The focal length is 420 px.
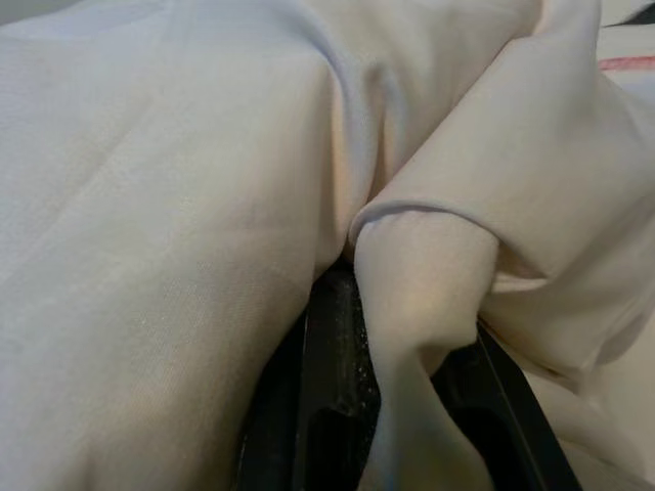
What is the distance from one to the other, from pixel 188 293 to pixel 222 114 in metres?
0.035

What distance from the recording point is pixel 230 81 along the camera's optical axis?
8.0cm

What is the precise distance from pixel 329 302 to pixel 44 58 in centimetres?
8.8

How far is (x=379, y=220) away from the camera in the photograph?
0.231ft

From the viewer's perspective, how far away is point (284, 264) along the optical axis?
0.218ft

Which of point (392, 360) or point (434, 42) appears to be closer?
point (392, 360)

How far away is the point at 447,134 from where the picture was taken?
0.077 meters

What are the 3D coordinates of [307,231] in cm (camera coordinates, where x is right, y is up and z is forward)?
(-0.3, 0.1, 7.1)

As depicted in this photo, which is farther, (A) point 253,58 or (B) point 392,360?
(A) point 253,58

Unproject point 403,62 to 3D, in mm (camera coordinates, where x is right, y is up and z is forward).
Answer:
(15, 35, 83)

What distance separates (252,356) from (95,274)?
0.026 m

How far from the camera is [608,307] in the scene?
0.097 m

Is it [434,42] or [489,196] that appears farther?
[434,42]

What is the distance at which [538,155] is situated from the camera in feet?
0.246

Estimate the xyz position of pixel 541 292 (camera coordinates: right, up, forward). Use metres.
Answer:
(0.040, -0.010, 0.077)

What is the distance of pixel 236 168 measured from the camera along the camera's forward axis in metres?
0.067

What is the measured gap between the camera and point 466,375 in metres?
0.064

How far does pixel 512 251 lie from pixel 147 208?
5.9 centimetres

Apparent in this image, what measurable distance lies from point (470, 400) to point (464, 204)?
0.030 meters

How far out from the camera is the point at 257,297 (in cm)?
6.2

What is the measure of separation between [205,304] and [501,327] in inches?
2.37
